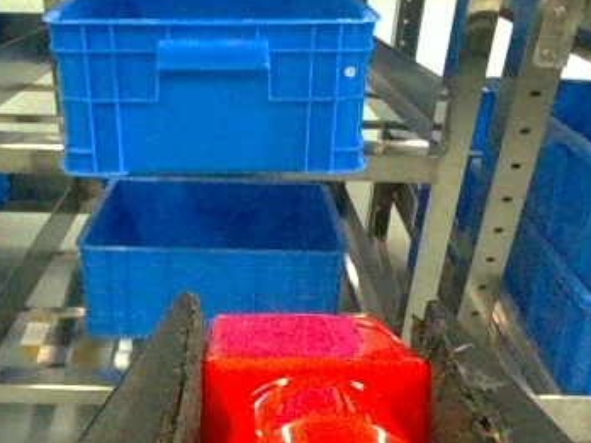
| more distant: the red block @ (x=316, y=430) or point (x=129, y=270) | Point (x=129, y=270). |
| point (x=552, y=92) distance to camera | 0.837 metres. |
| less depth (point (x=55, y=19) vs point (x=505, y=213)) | Point (x=55, y=19). |
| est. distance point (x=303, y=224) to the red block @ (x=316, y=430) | 1.299 metres. |
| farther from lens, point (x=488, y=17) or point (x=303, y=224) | Point (x=303, y=224). |
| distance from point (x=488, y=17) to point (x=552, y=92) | 0.155 metres. |
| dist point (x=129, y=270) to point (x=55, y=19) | 0.522 metres. |
